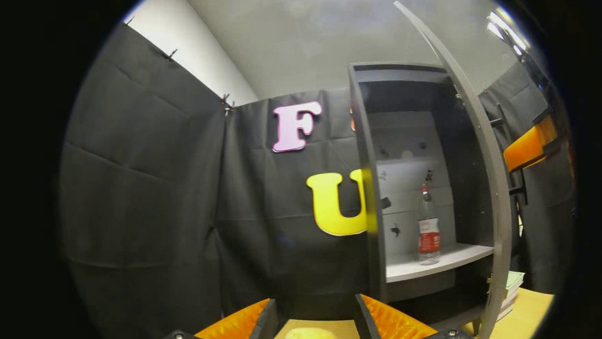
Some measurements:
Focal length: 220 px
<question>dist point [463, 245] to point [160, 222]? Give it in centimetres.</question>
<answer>I get 116.8 centimetres.</answer>
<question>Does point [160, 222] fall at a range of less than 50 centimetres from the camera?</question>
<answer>no</answer>
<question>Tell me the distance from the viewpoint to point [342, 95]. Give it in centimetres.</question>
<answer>Roughly 112.6 centimetres.</answer>
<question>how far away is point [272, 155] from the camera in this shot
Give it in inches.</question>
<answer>Roughly 43.0 inches.</answer>
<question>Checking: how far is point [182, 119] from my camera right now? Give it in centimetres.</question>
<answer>98.6 centimetres, roughly.</answer>
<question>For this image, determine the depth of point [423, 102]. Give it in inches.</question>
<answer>Estimated at 27.6 inches.</answer>
